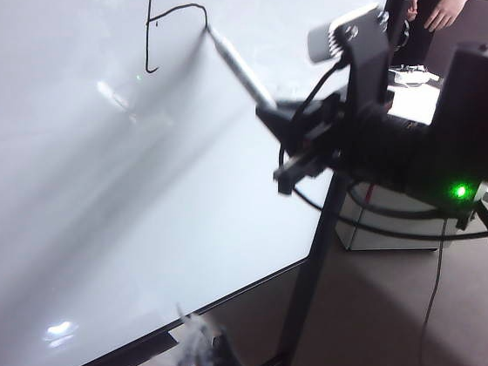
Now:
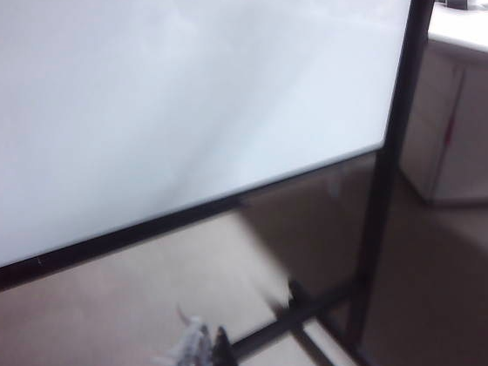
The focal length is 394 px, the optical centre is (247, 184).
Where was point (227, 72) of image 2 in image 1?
[164, 236]
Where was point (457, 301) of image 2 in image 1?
[365, 354]
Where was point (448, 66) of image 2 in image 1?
hidden
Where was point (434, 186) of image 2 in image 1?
[353, 235]
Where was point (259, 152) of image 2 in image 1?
[191, 290]
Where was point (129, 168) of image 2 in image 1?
[56, 333]
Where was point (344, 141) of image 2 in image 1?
[273, 263]
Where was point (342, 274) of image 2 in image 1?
[264, 325]
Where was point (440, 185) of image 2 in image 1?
[358, 235]
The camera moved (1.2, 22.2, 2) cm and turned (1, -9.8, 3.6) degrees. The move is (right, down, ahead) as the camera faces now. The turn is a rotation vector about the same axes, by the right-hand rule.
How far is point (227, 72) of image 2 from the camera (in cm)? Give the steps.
Same point in image 1: (164, 236)
Lens distortion: small
Corrected for the turn = (164, 236) rotated by (-1, 9.8, -3.6) degrees = (236, 245)
Disparity in y = 245 − 72 = 173 px
Pixels from centre = 245 − 184 = 61 px
Depth = (focal length × move down − pixels from centre × move ahead) ÷ disparity = (394 × 22.2 − 61 × 2) ÷ 173 = (8746.8 − 122) ÷ 173 = 8624.8 ÷ 173 = 49.9 cm
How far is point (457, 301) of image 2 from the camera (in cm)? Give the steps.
Same point in image 1: (365, 354)
Lens distortion: small
Corrected for the turn = (365, 354) rotated by (-1, 9.8, -3.6) degrees = (456, 364)
Disparity in y = 364 − 301 = 63 px
Pixels from centre = 364 − 184 = 180 px
Depth = (focal length × move down − pixels from centre × move ahead) ÷ disparity = (394 × 22.2 − 180 × 2) ÷ 63 = (8746.8 − 360) ÷ 63 = 8386.8 ÷ 63 = 133.1 cm
